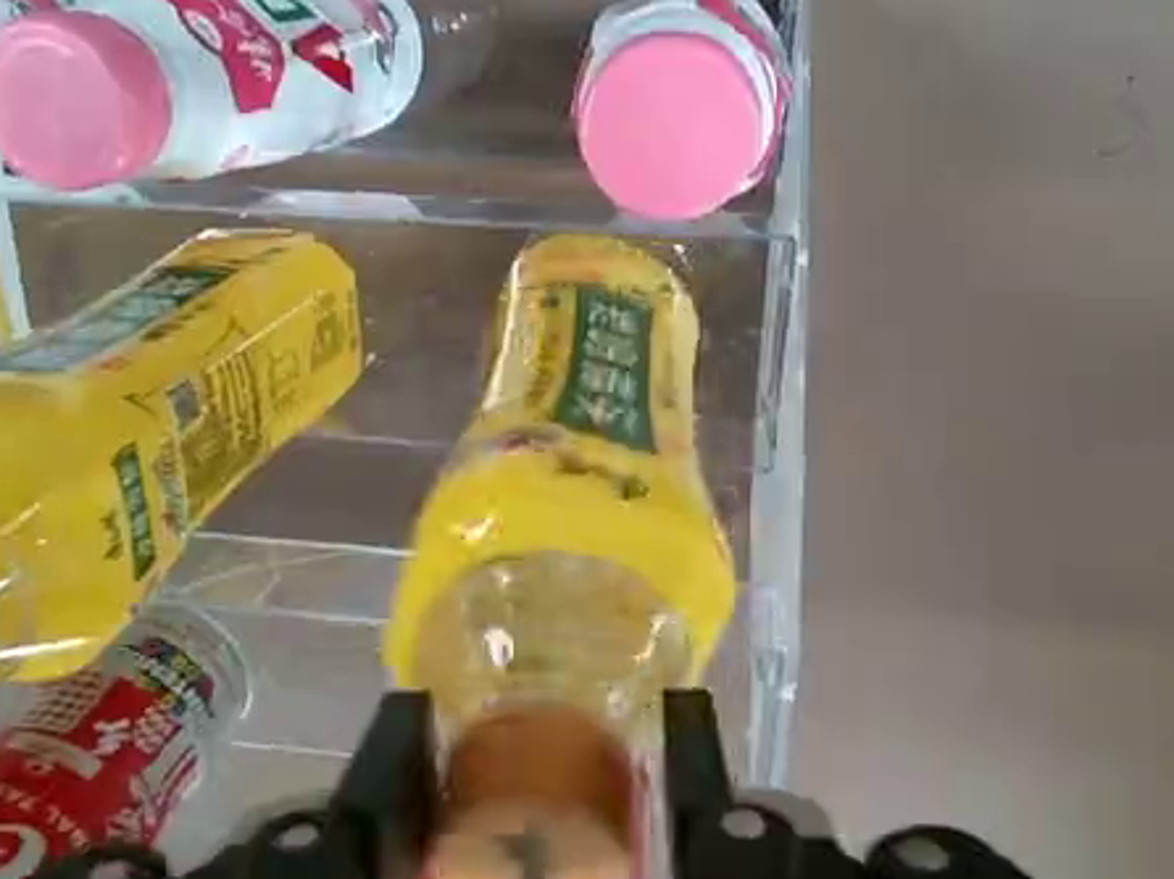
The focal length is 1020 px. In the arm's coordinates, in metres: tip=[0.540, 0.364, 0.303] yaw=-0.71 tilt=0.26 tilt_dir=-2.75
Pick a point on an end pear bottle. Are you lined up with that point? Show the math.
End pear bottle: pixel (569, 503)
Where the gripper would land: (555, 732)
Gap right in the picture ≈ -0.002 m
Gap up in the picture ≈ 0.024 m
Picture right, in the arm's axes = (cos(yaw), sin(yaw)) = (cos(-0.71), sin(-0.71)) = (0.758, -0.652)
Picture up, in the arm's axes = (-sin(yaw), cos(yaw)) = (0.652, 0.758)
Move = gap right × picture right + gap up × picture up = -0.002 × (0.758, -0.652) + 0.024 × (0.652, 0.758) = (0.014, 0.019) m
Target = tip + move = (0.540, 0.364) + (0.014, 0.019) = (0.554, 0.383) m
Length of the move = √(0.014² + 0.019²) = 0.024 m
Lined up (within 0.02 m)? 0.024 ≥ 0.02, so no
